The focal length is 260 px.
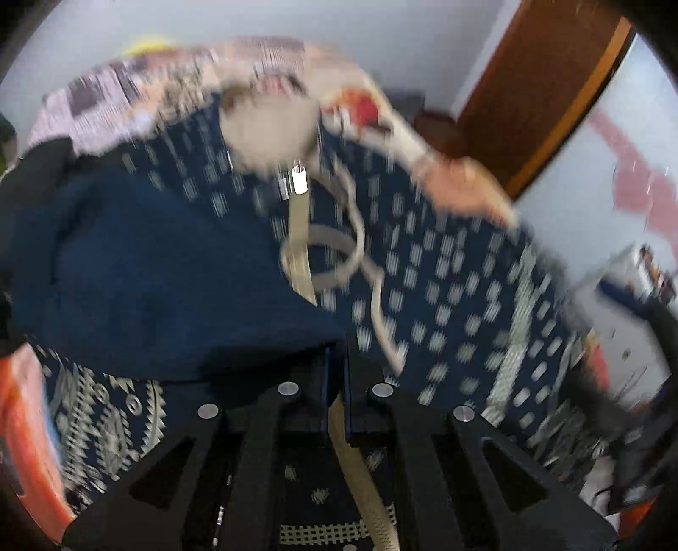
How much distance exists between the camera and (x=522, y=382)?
0.140 meters

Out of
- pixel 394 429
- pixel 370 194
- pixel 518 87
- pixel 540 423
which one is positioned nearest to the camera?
pixel 394 429

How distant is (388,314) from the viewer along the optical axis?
0.620 feet

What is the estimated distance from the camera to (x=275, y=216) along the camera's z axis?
0.582 ft

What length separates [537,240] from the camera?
927 millimetres

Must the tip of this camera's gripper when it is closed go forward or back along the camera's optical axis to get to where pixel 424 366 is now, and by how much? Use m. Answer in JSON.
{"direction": "forward", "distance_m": 0.040}

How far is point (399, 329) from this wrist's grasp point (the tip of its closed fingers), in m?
0.071

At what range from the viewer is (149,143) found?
0.469ft

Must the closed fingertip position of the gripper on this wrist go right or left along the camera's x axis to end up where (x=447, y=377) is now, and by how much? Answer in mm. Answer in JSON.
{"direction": "right", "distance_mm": 75}

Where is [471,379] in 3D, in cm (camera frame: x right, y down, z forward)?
(9.1, 7.4, 15.4)

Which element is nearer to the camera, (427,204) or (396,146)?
(427,204)

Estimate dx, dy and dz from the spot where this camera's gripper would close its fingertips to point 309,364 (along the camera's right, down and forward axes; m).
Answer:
(-0.011, -0.001, -0.038)

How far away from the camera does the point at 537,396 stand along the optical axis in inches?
5.15

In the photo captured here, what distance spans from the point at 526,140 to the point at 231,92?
1.808m

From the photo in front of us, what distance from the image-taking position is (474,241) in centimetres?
21.2

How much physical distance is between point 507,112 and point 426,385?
6.534ft

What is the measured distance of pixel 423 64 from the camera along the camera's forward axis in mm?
1242

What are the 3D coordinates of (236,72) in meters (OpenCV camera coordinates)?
(-0.183, -0.355, 0.331)

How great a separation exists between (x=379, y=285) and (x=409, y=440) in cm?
14.4

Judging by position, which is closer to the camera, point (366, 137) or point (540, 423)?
point (540, 423)

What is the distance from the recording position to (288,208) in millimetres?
178

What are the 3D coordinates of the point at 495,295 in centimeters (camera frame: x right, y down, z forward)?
(13.0, 1.9, 19.0)

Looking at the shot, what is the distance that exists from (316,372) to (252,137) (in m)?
0.211

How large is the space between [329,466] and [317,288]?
0.120 meters

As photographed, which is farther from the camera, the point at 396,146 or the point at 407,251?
the point at 396,146

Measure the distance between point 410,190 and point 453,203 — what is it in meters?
0.090

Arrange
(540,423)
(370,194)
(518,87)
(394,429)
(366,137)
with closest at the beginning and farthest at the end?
(394,429) < (540,423) < (370,194) < (366,137) < (518,87)
